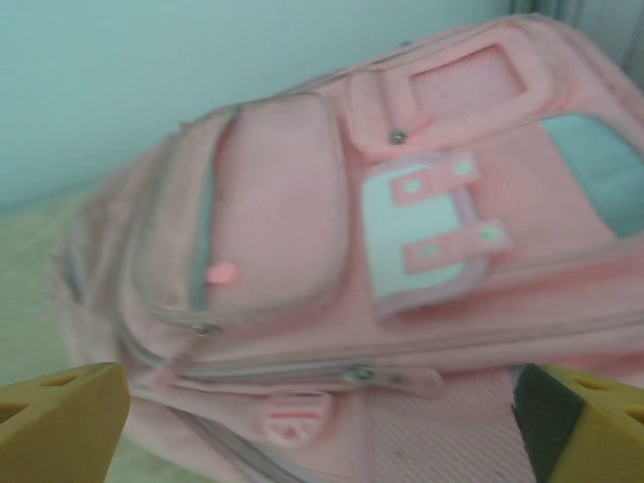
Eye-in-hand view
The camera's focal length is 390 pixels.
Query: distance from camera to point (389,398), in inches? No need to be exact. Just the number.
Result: 8
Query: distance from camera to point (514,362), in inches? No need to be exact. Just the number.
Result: 7
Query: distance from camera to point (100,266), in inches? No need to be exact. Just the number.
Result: 11
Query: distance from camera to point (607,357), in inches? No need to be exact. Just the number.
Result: 7
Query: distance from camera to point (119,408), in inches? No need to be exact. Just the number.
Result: 4
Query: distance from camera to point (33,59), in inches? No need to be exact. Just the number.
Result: 16
